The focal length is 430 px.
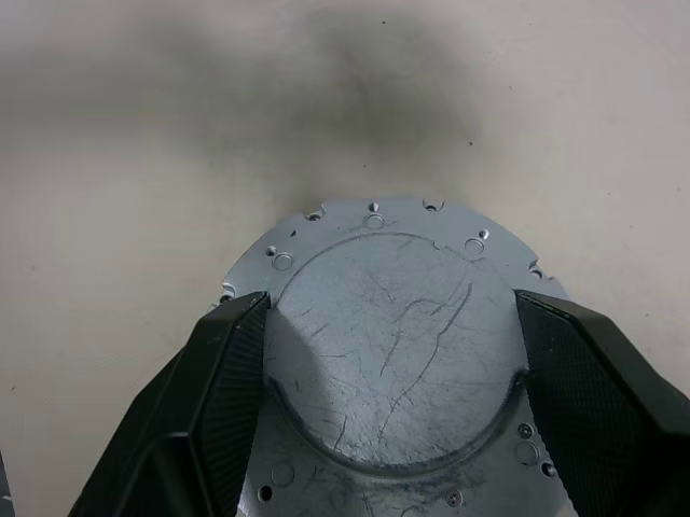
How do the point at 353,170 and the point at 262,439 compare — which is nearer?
the point at 262,439

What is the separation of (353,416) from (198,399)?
0.036 m

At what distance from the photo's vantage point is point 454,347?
91 mm

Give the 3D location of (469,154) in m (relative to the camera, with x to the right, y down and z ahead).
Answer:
(0.052, -0.042, 0.171)

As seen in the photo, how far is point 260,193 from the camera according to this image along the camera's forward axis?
16.2 cm

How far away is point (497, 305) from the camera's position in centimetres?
9.6

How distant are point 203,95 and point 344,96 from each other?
0.199ft

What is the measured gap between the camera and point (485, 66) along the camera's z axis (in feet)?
0.639

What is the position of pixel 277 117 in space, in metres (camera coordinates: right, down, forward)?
(-0.026, -0.059, 0.178)

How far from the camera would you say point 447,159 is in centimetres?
17.0

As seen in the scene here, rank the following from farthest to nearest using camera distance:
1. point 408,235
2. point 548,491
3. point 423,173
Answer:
point 423,173 → point 408,235 → point 548,491

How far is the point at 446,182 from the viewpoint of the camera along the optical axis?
0.165 meters

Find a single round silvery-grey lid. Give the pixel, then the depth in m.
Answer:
(392,344), 0.092 m

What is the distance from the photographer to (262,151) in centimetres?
17.1

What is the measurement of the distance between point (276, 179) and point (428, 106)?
0.074 m

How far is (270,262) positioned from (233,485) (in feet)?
0.168

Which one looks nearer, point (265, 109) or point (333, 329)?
point (333, 329)

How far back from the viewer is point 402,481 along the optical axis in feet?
0.264
